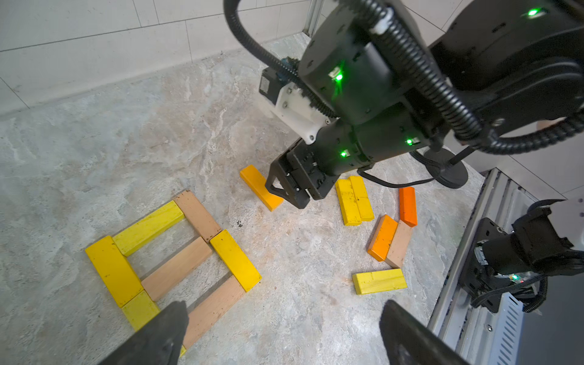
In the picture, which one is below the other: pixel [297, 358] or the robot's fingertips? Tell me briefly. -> In the picture, pixel [297, 358] is below the robot's fingertips.
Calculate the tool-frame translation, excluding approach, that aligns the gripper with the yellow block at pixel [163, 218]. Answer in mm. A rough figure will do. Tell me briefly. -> Go 178 mm left and 83 mm down.
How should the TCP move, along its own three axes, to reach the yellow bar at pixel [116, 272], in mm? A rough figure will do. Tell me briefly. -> Shift 212 mm left, 116 mm down and 125 mm forward.
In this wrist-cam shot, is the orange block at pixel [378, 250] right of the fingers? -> yes
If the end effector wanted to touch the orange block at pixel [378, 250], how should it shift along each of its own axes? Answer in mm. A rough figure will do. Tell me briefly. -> It's 168 mm right, 163 mm down and 215 mm forward.
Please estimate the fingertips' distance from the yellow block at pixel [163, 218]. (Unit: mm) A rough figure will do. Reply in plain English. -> Straight-line range from the fingertips to the yellow block at pixel [163, 218]: 274 mm.
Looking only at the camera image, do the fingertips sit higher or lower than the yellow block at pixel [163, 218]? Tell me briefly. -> In the camera image, the fingertips appear lower than the yellow block at pixel [163, 218].
